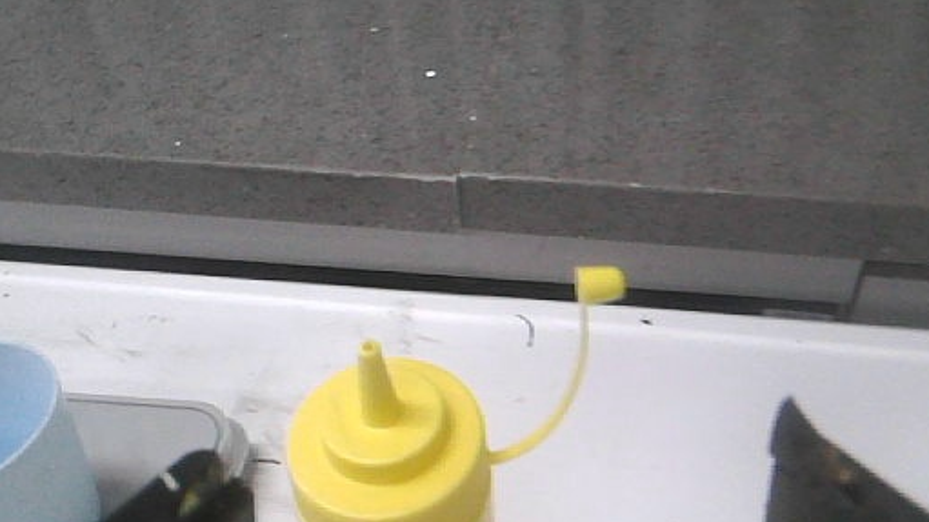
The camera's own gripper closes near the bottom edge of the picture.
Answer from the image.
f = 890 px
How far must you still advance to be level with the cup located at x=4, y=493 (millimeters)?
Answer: 173 millimeters.
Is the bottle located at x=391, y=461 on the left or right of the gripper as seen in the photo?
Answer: Left.
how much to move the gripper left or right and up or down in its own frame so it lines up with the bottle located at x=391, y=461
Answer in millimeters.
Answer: 30 millimeters left, 69 millimeters down.
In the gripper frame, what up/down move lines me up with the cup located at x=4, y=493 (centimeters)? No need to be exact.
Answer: 12 centimeters down.
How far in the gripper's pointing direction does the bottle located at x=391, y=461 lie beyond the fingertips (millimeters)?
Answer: 117 millimeters.
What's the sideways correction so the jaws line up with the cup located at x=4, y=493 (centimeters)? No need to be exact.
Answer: 18 centimeters left.
